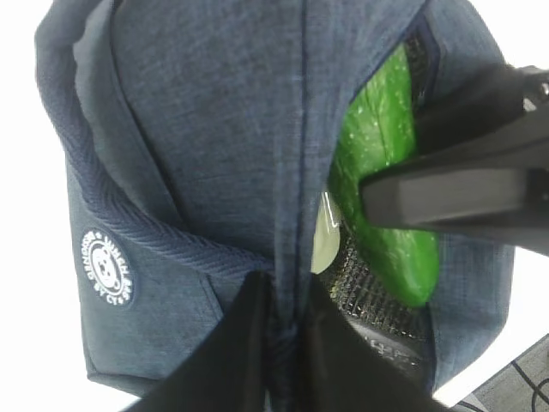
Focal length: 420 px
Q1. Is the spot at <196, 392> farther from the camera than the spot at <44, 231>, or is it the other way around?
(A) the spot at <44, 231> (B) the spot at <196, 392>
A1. (A) the spot at <44, 231>

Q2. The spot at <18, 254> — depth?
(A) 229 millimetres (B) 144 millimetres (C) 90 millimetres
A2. (A) 229 millimetres

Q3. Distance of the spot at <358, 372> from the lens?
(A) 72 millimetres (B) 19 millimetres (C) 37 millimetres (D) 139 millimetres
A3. (A) 72 millimetres

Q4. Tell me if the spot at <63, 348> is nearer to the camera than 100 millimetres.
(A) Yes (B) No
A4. (B) No

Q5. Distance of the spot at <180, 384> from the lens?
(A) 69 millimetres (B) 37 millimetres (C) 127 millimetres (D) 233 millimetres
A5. (A) 69 millimetres

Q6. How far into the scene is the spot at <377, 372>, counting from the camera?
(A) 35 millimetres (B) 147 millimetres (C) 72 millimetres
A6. (C) 72 millimetres

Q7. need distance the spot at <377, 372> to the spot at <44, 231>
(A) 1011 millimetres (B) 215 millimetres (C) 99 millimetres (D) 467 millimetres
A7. (B) 215 millimetres

